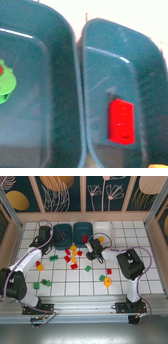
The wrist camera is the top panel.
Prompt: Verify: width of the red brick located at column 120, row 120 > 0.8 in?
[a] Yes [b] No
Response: a

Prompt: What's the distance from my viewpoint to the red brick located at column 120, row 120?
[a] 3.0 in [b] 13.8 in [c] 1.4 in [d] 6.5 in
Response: b

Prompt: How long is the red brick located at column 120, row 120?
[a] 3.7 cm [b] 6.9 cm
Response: b

